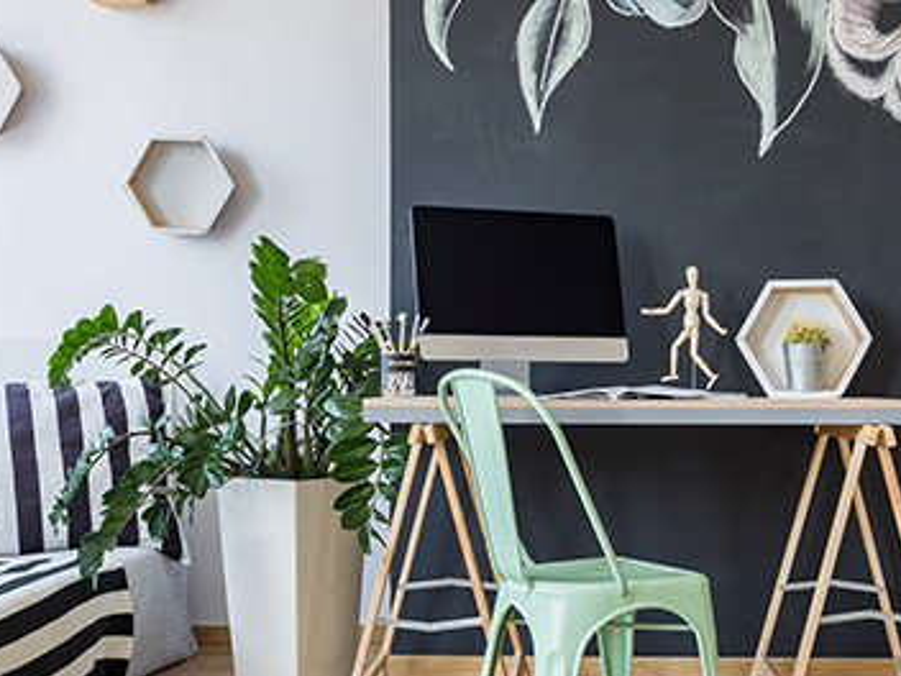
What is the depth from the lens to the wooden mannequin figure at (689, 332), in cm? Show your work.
Edge pixels: (684, 271), (717, 380)
Physical span parallel to the image plane ≈ 27.9 cm
Span in the image = √((717 - 684)² + (380 - 271)²) = 114 px
Focal length ≈ 1000 px
Distance = focal length · physical span / span in the image = 1000 · 27.9 / 114 = 244.7 cm
